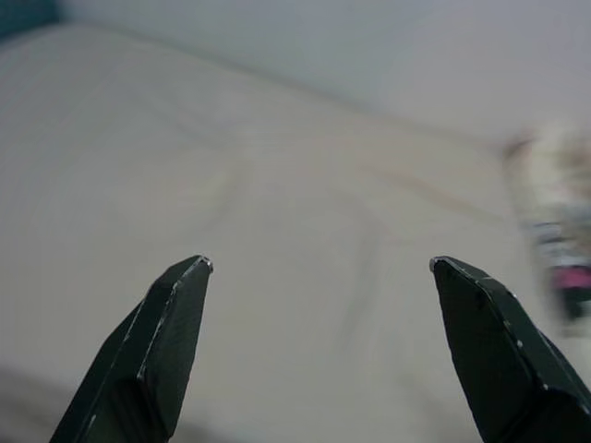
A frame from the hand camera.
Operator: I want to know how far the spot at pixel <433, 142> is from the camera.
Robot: About 0.923 m
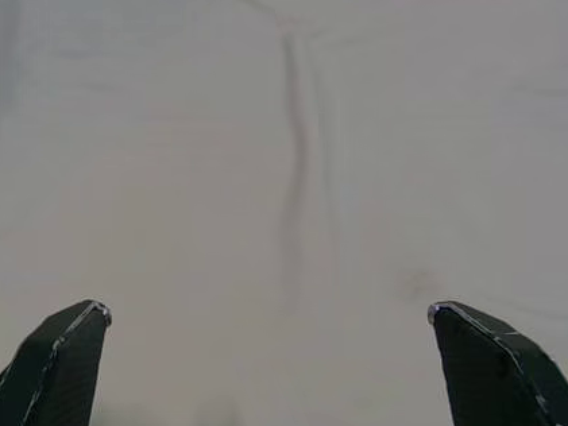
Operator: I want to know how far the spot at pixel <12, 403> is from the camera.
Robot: About 0.070 m
